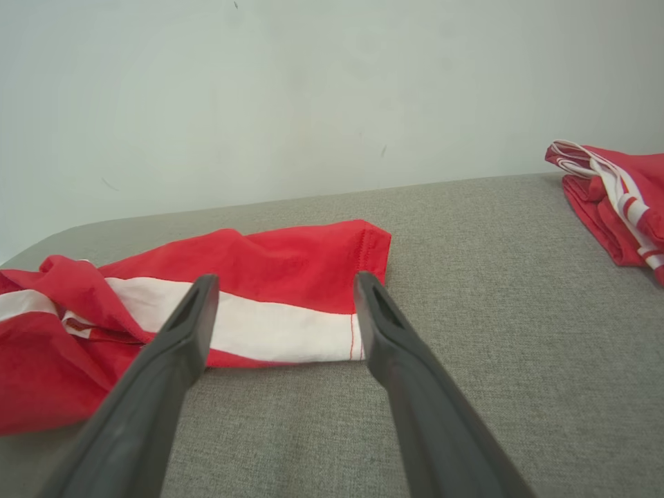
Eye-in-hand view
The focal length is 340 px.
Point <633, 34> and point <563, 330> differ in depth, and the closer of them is point <563, 330>.
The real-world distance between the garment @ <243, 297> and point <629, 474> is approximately 0.194 meters.
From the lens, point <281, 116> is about 0.527 meters away.
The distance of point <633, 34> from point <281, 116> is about 0.450 meters.
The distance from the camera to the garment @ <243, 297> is 0.209 meters.
